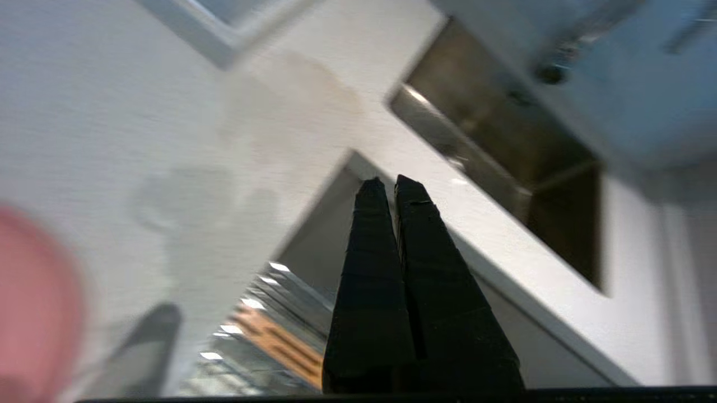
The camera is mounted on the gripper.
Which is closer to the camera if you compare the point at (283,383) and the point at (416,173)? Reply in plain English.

the point at (416,173)

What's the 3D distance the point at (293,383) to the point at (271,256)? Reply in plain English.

35.3 centimetres

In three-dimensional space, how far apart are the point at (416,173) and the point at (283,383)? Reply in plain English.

Somewhere around 41.0 centimetres.

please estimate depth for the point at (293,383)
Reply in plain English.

Around 60.6 centimetres.

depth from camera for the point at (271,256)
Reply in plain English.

It's roughly 35.6 centimetres from the lens.

